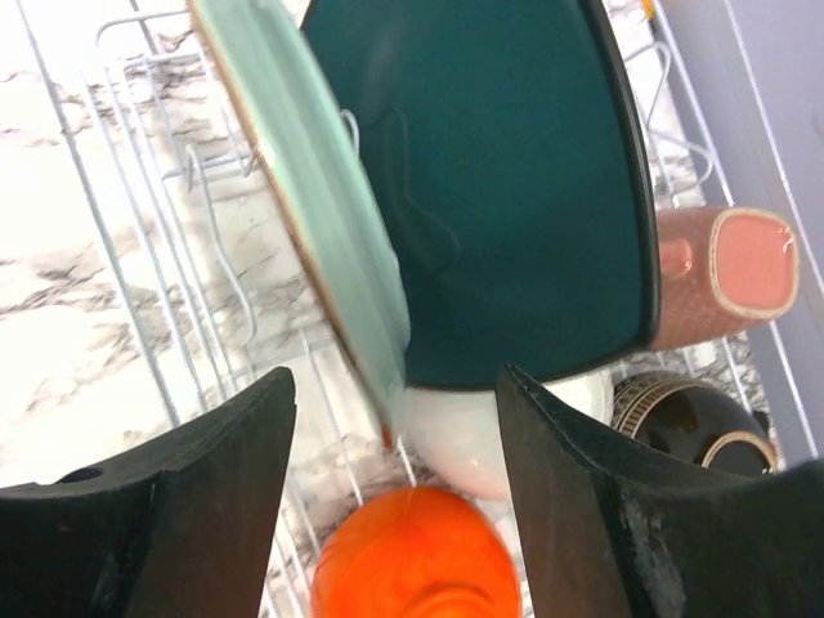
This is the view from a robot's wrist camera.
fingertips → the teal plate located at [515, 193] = 0.067m.
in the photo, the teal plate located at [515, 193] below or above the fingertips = Above.
